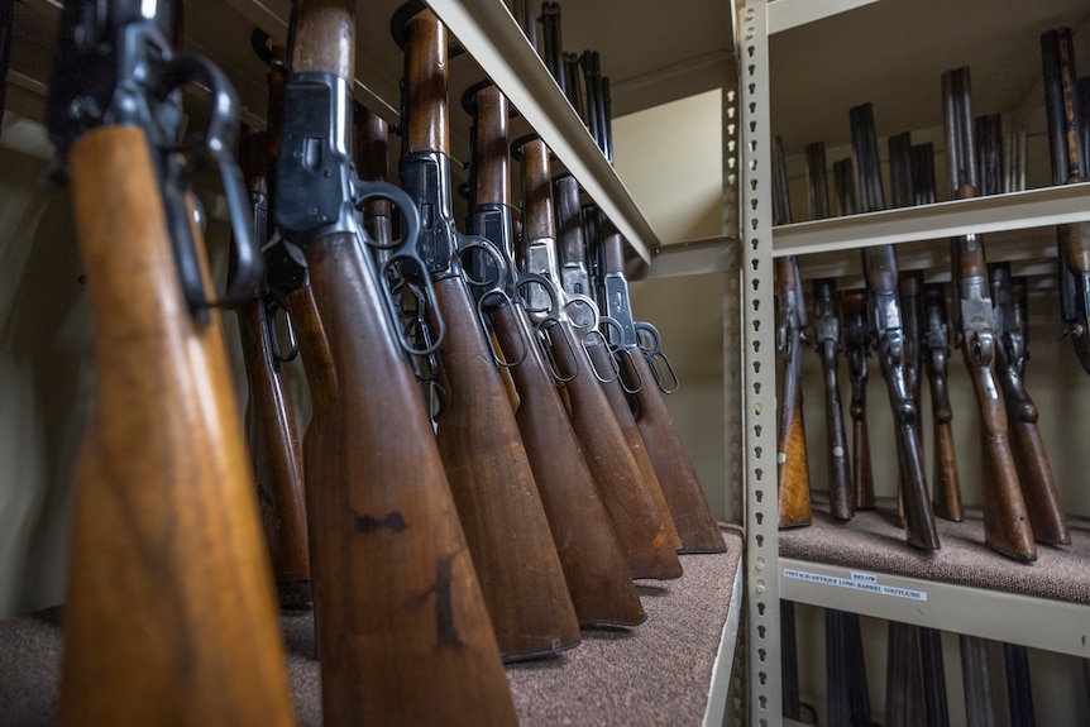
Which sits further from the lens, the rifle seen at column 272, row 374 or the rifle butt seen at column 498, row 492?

the rifle

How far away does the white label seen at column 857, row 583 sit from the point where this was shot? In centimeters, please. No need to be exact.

~100cm

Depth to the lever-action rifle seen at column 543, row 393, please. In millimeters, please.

~667mm

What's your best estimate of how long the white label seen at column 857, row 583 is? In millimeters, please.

~230mm

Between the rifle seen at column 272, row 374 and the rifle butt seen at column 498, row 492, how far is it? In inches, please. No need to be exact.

~12in

